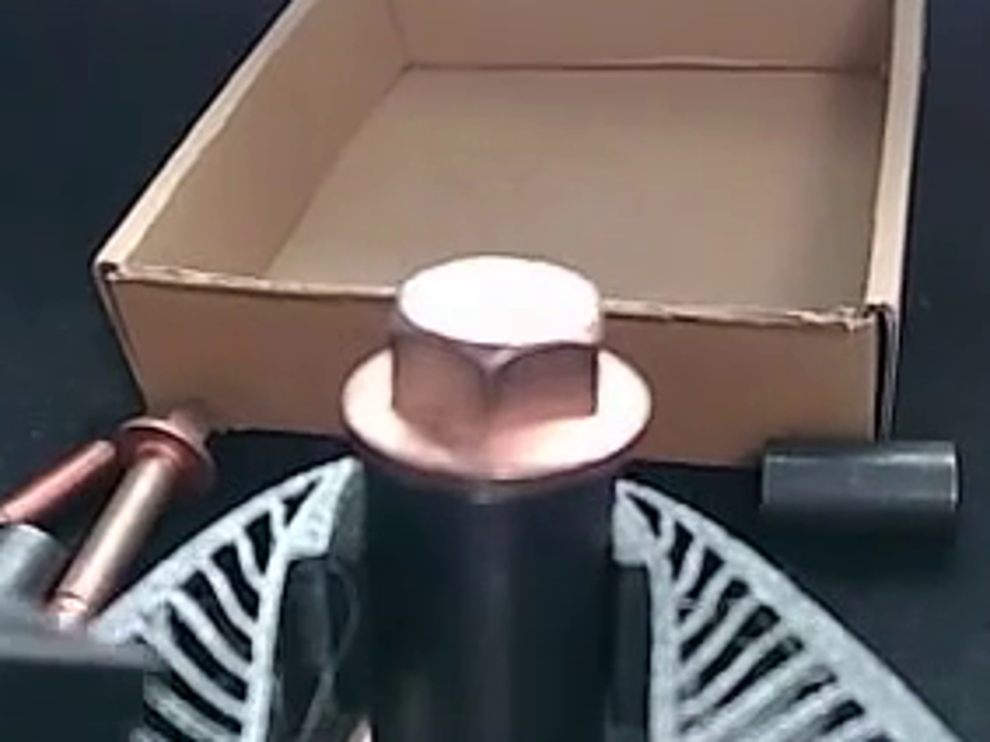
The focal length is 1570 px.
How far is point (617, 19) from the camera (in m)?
0.42
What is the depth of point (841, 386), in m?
0.29
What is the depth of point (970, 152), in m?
0.39
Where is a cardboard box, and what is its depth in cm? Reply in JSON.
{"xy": [680, 120], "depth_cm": 40.8}
